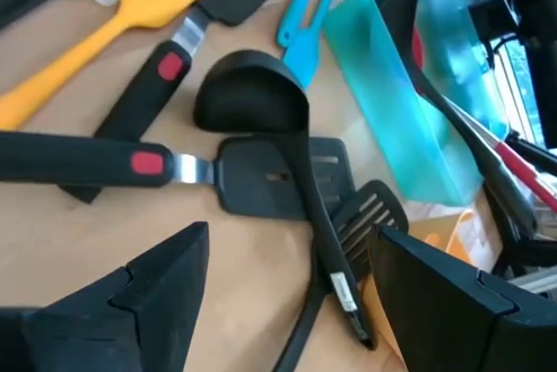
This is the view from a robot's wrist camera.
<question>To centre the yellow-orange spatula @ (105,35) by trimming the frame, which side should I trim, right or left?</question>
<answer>Right.</answer>
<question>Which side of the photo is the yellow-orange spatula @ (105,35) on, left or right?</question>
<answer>Left.</answer>
